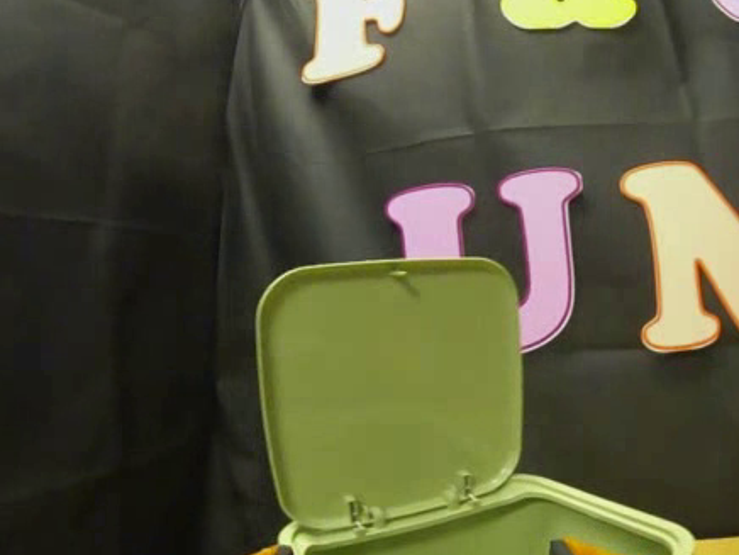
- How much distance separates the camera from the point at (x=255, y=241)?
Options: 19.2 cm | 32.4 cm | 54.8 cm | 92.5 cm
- 92.5 cm
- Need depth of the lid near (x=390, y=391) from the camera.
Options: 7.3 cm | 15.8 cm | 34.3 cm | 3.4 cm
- 34.3 cm
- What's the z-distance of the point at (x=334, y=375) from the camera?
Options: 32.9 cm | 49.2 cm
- 32.9 cm
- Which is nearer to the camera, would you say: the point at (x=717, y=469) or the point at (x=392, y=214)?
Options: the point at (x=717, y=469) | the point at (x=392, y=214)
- the point at (x=717, y=469)
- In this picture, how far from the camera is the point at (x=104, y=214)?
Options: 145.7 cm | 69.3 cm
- 69.3 cm
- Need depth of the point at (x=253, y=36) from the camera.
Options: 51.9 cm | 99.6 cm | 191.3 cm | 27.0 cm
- 99.6 cm
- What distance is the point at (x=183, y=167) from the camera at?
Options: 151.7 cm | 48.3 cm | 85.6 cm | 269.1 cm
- 85.6 cm
